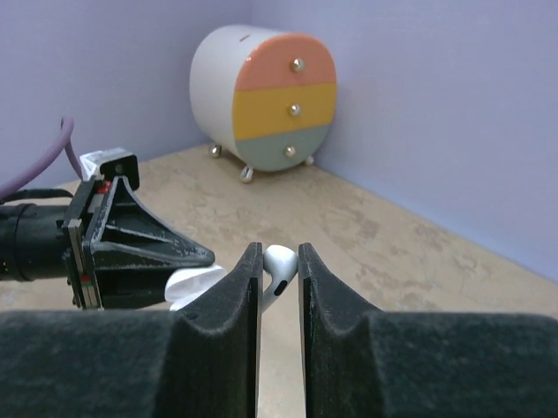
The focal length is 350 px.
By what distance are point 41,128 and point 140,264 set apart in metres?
0.497

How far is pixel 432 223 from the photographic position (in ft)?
1.931

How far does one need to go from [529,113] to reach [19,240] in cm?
58.7

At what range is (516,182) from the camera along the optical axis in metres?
0.500

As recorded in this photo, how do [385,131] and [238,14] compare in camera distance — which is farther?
[238,14]

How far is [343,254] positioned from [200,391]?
47.2cm

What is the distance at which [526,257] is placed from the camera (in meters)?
0.520

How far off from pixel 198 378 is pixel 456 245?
576mm

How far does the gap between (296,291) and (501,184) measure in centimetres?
35.5

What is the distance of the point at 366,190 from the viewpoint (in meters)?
0.671

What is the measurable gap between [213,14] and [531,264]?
2.410ft

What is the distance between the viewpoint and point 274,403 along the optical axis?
31.9 centimetres

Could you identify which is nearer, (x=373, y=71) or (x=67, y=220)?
(x=67, y=220)

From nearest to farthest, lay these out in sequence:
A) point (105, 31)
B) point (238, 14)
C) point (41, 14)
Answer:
point (41, 14)
point (105, 31)
point (238, 14)

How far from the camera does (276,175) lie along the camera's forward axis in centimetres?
69.4

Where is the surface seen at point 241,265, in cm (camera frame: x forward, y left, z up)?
(11.4, 1.2, -1.9)

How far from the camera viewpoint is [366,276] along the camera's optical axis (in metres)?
0.469

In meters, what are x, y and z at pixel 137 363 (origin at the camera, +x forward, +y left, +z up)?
(0.032, 0.013, -0.014)

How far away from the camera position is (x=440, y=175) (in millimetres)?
580

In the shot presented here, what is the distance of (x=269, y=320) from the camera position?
39.8 centimetres

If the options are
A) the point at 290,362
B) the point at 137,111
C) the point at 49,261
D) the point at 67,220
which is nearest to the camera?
the point at 67,220

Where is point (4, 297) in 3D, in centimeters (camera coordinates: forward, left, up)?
(39.9, 31.7, -10.2)

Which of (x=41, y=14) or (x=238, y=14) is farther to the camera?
(x=238, y=14)
